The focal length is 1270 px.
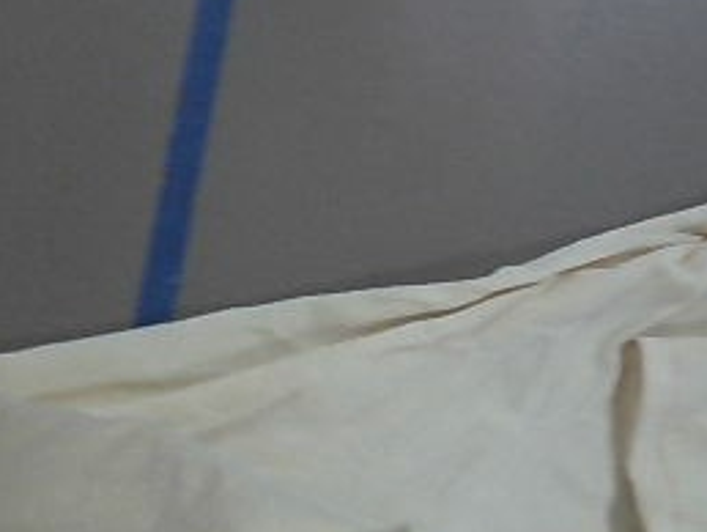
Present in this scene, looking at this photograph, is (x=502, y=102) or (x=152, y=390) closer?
(x=152, y=390)

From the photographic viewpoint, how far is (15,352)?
1.118 feet

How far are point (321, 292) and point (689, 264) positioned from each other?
0.418 ft

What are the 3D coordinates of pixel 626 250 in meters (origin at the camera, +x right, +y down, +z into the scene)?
(0.089, -0.005, 0.409)

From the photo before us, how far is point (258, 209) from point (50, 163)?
5.6cm

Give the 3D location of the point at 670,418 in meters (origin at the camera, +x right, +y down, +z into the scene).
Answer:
(0.104, 0.050, 0.409)

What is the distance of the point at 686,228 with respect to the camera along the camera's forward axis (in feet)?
1.379

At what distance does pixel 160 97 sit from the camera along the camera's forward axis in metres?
0.362

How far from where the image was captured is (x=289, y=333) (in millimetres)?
365

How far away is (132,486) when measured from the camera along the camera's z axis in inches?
9.20

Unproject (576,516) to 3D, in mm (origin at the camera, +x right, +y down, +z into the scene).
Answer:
(70, 79, 394)

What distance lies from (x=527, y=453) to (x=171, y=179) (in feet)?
0.439

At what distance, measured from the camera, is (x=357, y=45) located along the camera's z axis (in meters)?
0.384

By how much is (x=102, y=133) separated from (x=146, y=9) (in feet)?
0.121

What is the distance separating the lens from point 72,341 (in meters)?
0.343

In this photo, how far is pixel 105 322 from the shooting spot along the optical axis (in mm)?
351

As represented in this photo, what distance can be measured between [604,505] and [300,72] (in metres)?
0.164

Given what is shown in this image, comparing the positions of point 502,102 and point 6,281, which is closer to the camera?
point 6,281

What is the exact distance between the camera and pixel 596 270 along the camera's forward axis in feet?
1.325

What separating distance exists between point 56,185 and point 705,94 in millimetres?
215
